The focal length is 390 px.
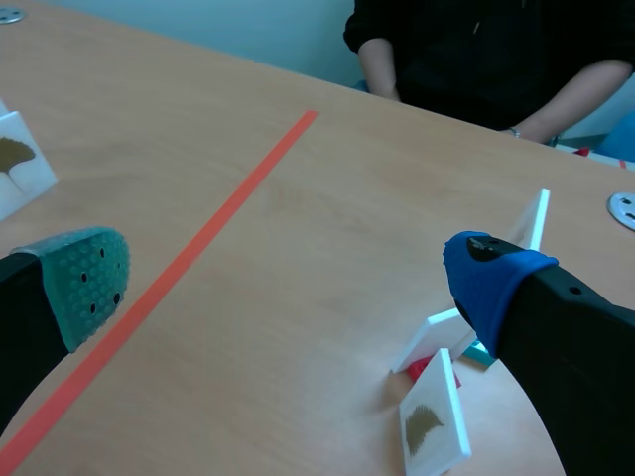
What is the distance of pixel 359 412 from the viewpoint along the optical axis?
33.5 cm

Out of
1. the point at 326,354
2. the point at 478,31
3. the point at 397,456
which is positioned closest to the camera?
the point at 397,456

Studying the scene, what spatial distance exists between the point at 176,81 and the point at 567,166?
0.645 meters

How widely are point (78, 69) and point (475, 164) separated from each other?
0.672m

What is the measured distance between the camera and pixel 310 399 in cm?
33.9

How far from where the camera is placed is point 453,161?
57.3cm

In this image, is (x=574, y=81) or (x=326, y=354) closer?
(x=326, y=354)

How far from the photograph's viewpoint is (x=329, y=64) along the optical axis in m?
1.117

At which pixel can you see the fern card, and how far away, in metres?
(434, 427), 0.254 metres

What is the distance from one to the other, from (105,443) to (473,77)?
0.781 m

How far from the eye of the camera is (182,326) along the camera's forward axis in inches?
14.62

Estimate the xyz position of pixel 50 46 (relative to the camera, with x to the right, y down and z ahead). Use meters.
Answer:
(-0.500, -0.348, 0.699)

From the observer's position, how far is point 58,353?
91 mm

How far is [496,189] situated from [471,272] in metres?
0.487

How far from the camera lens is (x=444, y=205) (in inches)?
20.10

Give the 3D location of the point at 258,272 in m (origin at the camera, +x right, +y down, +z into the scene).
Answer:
(-0.070, 0.039, 0.419)

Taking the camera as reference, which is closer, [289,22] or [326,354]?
[326,354]

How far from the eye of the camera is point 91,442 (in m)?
0.302
